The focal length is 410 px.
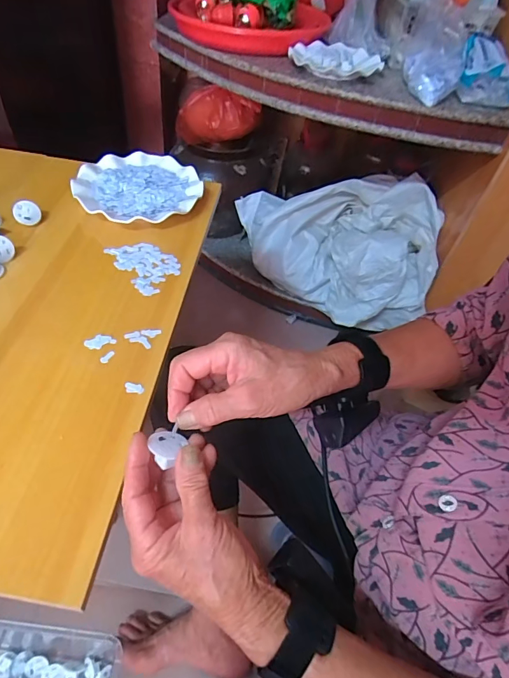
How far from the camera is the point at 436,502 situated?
32.0 centimetres

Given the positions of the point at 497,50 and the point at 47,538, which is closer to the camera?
the point at 47,538

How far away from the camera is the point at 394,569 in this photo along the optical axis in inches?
13.58

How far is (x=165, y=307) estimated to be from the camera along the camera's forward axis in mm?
473

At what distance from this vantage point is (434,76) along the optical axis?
753mm

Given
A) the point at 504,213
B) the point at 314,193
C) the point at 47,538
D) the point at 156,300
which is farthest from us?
the point at 314,193

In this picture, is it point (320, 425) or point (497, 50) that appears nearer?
point (320, 425)

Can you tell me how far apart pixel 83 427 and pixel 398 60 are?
0.934m

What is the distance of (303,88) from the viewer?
2.580 feet

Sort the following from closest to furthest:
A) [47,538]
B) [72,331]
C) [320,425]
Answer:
[47,538], [320,425], [72,331]

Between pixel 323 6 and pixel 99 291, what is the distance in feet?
3.232

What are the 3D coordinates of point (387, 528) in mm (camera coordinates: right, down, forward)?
(114, 163, 358)

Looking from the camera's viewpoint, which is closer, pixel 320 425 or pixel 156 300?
pixel 320 425

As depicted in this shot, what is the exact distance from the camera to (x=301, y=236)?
105.6cm

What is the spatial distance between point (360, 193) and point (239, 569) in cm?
97.2

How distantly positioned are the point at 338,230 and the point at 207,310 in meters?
0.483

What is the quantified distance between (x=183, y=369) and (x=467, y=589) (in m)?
0.254

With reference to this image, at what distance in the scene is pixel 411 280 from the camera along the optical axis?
98.2 cm

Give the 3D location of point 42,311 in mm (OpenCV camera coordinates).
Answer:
(-233, -30, 442)

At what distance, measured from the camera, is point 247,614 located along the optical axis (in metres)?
0.274

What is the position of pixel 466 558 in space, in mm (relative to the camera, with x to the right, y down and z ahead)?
(149, 155, 298)

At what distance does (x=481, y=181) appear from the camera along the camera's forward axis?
2.776ft

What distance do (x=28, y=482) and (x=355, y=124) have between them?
0.798 metres
